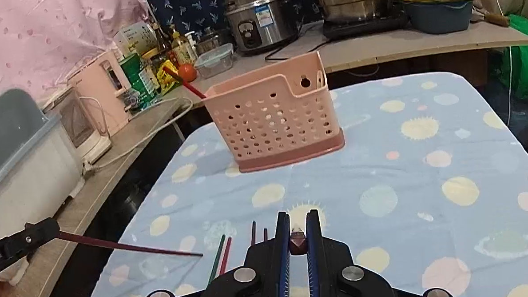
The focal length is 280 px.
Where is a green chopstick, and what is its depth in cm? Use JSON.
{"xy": [216, 262], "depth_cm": 32.3}
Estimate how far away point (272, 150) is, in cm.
44.0
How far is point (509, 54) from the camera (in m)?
0.663
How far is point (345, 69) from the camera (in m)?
0.663
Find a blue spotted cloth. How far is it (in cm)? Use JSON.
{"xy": [433, 196], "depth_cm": 29.8}
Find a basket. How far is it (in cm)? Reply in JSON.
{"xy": [275, 116], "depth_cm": 40.1}
